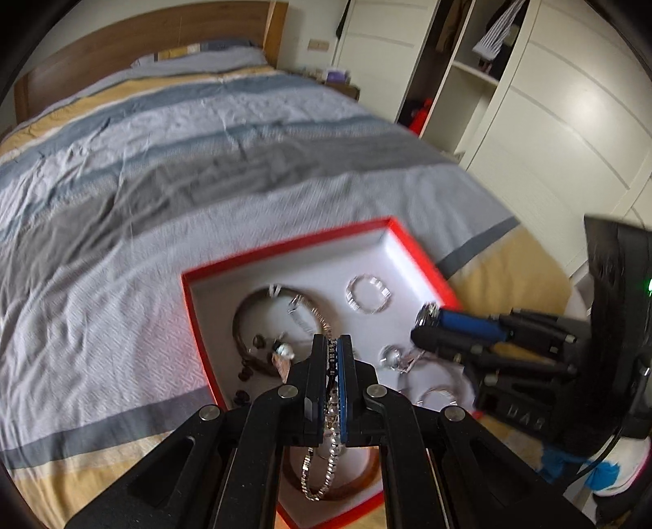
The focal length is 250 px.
- How far into the scene is the point at [252, 78], counting from the camera? [mm] Digits only.
= 773
- At what distance from the camera does the point at [311, 182] appear? [mm] Digits only.
= 311
- Could you estimate how far the point at [144, 289] is from the camera? [mm] Digits only.
= 185
- Compute the norm of the vector from the point at [225, 123] to the point at [144, 289]. [mm] Digits only.
= 408
- I'm wondering how far the point at [363, 125] is from the point at [311, 182]. [mm] Digits only.
= 346
- Note to self: check how much farther the point at [363, 125] is from the camera than the point at [225, 123]. [mm] Digits only.
= 110
- Is the point at [203, 311] or the point at [320, 385] the nearer one?
= point at [320, 385]
